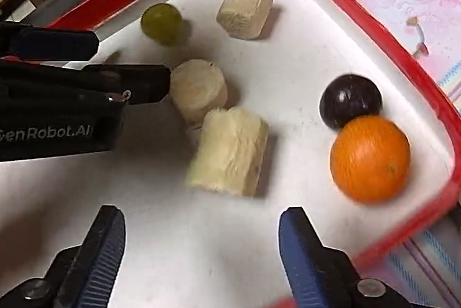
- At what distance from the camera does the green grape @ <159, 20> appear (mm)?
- Depth: 214 mm.
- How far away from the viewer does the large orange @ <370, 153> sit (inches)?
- The camera is 5.5 in from the large orange @ <370, 153>.
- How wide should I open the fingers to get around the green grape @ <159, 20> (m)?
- 0.024 m
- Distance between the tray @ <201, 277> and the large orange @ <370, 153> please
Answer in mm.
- Roughly 94 mm.
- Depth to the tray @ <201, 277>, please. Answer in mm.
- About 168 mm from the camera.
